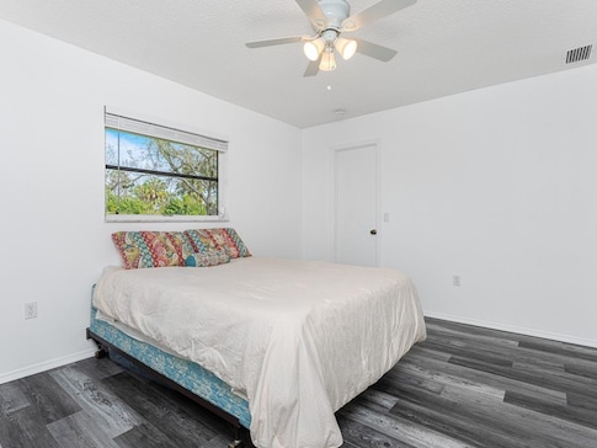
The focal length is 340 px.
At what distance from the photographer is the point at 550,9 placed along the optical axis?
2.22 metres

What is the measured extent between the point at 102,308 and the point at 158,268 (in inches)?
18.7

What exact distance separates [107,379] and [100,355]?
0.46 m

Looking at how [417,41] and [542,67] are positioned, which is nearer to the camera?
[417,41]

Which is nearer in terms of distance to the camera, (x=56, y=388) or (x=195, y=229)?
(x=56, y=388)

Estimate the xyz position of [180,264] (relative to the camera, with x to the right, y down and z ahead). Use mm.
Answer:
(-1050, 355, 2912)

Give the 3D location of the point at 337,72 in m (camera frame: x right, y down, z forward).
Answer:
(0.35, -1.40, 3.13)

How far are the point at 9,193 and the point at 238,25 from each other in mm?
1979

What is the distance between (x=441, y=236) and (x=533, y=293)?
39.1 inches

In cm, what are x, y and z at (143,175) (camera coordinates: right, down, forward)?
(-151, -47, 320)

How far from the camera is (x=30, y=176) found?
2349 millimetres

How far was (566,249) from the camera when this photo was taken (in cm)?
318

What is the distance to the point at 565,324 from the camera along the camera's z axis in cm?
318

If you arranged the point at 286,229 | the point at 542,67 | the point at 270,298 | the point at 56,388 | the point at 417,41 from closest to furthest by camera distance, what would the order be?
the point at 270,298, the point at 56,388, the point at 417,41, the point at 542,67, the point at 286,229

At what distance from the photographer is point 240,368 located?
1492mm

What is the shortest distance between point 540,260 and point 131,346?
364 centimetres

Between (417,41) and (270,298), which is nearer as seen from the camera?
(270,298)

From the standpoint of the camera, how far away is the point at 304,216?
16.5 feet

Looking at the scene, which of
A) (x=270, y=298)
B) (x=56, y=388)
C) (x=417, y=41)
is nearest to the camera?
(x=270, y=298)

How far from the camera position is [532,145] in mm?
3331

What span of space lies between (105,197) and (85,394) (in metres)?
1.52

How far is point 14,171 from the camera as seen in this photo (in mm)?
2275

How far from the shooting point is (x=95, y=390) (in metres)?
2.13
